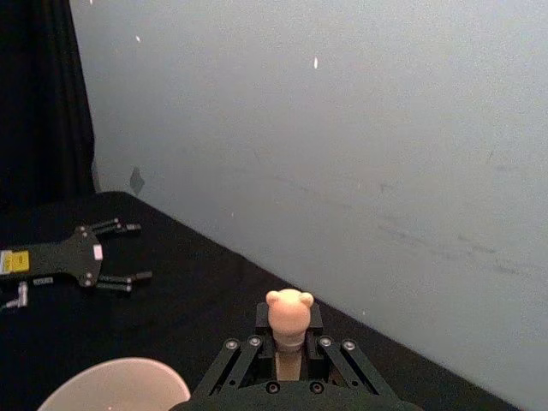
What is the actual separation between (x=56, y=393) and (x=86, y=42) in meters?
0.80

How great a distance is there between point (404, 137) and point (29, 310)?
56.2 cm

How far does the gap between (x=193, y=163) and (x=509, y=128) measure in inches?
20.73

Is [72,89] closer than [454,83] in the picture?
No

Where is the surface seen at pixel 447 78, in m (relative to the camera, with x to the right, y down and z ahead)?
(0.193, -0.140, 0.368)

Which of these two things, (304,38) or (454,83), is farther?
(304,38)

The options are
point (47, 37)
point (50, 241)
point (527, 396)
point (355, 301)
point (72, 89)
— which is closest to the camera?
point (527, 396)

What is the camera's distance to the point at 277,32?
48.4 centimetres

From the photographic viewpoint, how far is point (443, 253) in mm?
421

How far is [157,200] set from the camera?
79.8 cm

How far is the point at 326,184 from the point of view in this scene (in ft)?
1.65

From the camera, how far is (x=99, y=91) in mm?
831

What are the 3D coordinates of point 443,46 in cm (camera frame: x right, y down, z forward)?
(18.7, -17.3, 36.3)

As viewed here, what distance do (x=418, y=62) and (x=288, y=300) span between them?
1.166ft

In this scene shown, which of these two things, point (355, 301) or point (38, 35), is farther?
point (38, 35)

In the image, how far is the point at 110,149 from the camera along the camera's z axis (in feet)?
2.88

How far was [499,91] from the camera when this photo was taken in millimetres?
343

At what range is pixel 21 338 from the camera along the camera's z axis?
0.43m

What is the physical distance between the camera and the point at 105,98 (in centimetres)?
82.4

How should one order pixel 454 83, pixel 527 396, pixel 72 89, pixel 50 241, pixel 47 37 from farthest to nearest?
pixel 72 89 → pixel 47 37 → pixel 50 241 → pixel 527 396 → pixel 454 83

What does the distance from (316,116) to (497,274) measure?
302 millimetres

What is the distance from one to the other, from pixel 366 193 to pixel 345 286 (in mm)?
156

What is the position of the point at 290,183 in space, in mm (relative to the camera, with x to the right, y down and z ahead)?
(30, -35, 542)
